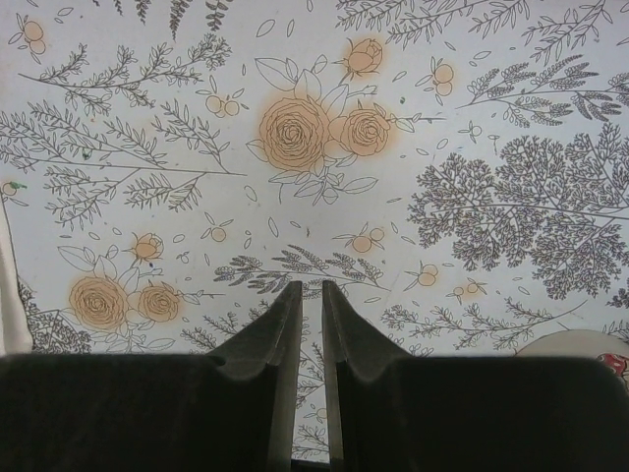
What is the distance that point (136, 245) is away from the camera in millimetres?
245

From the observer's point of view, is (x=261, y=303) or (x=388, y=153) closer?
(x=388, y=153)

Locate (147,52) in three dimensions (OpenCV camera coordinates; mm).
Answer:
(-93, -104, 212)

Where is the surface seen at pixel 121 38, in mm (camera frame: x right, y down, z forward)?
(-107, -111, 211)

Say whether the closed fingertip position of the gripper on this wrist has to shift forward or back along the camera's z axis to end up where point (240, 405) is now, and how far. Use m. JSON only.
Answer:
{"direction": "back", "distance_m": 0.095}

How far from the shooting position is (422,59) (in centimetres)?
20.9

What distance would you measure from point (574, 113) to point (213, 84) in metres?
0.204

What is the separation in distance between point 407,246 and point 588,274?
0.117 meters

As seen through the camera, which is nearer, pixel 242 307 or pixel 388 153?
pixel 388 153

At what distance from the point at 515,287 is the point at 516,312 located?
0.058ft

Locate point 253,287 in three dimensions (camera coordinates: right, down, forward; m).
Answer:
(-0.040, 0.031, 0.251)

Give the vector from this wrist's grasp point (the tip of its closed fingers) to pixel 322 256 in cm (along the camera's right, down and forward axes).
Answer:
(0.6, -0.9, 9.4)

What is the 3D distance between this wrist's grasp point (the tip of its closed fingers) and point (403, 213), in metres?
0.107

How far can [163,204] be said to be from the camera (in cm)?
23.7

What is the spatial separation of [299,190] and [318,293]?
68 mm

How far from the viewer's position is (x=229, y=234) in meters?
0.241

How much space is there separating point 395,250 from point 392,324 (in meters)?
0.051

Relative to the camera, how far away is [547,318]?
0.824 ft

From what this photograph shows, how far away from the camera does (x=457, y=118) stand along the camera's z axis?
0.217 meters

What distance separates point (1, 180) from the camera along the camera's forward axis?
0.235 metres

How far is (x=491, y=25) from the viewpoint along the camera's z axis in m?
0.203

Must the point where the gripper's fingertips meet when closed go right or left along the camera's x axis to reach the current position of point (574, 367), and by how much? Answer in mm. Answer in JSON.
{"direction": "right", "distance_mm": 24}

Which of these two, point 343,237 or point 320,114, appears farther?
point 343,237

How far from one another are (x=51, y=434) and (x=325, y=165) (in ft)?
0.681

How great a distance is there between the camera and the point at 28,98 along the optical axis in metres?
0.221
